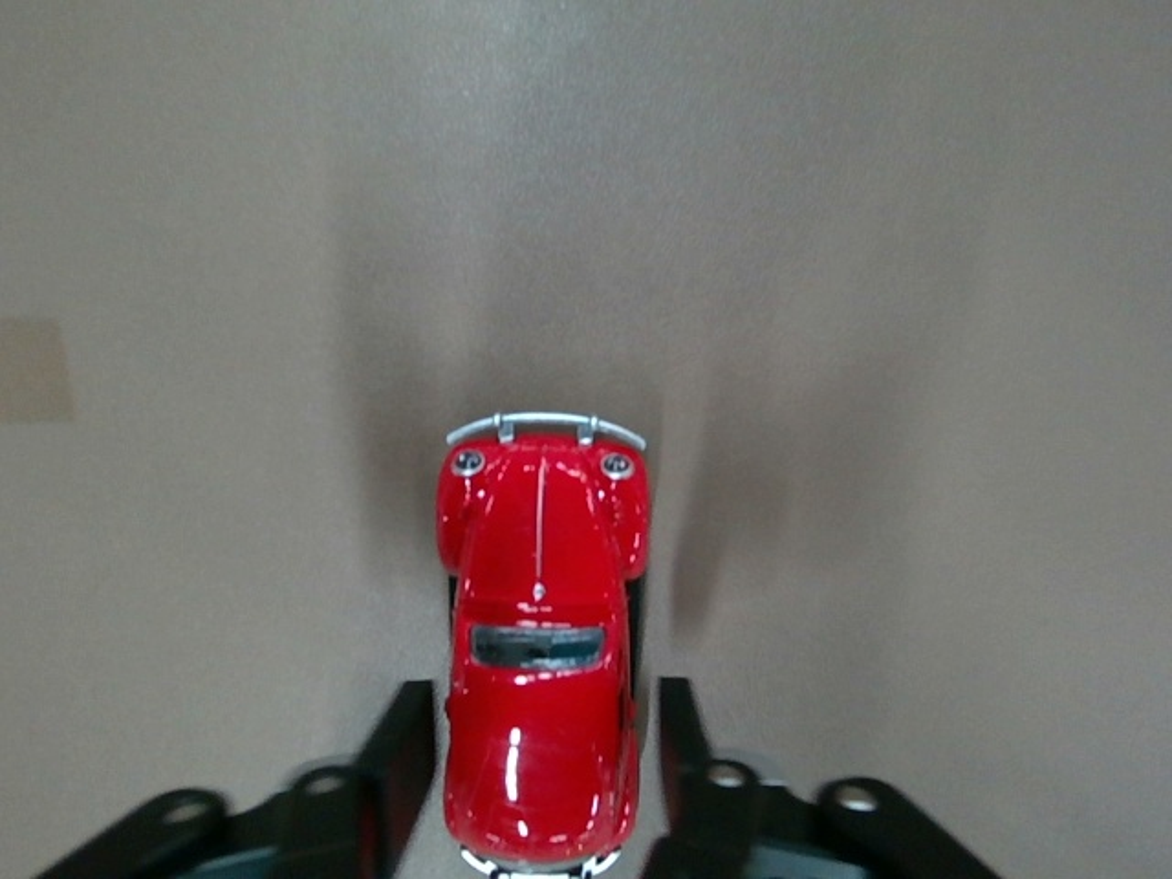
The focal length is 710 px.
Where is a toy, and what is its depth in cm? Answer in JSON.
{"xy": [542, 508], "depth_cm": 14.2}
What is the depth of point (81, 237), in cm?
15.4
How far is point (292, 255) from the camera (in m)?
0.155
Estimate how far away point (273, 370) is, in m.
0.160
